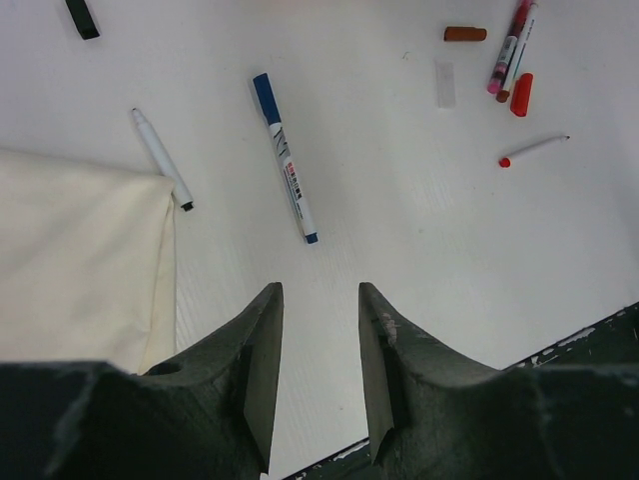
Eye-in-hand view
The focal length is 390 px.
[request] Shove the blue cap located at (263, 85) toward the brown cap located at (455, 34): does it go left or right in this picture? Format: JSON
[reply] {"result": "right"}
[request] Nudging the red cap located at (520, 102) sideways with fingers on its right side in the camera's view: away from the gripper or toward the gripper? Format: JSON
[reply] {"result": "toward the gripper"}
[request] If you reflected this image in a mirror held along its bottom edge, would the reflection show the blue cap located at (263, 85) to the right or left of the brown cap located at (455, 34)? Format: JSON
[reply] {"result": "left"}
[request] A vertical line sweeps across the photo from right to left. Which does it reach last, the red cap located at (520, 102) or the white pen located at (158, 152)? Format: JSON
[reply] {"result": "the white pen"}
